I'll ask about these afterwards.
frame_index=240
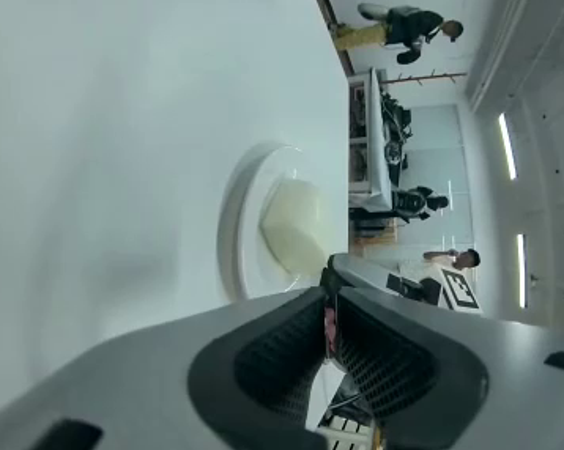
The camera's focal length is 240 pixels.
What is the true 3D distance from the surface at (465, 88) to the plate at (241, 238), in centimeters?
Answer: ~581cm
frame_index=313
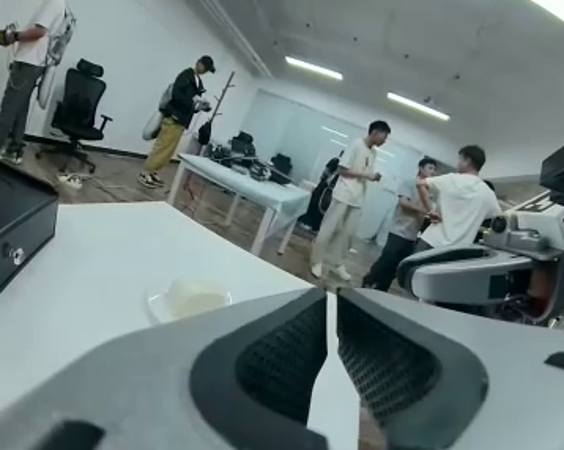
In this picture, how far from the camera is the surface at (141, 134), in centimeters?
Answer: 350cm from the camera.
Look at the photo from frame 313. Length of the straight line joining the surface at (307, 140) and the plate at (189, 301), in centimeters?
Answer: It comes to 483cm.
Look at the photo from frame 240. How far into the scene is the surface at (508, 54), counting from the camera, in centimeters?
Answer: The camera is 209cm from the surface at (508, 54).
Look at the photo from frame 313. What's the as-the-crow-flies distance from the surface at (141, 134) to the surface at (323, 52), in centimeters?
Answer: roughly 401cm
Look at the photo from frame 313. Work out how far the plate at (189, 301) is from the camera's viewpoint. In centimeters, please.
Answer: It's about 34cm away.
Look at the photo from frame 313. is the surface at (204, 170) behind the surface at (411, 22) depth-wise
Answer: No.
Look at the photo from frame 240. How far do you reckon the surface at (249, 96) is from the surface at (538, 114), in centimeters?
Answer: 516cm
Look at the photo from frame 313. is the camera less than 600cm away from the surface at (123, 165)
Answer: Yes.
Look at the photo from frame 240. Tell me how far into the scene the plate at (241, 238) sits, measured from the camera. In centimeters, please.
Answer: 16cm.
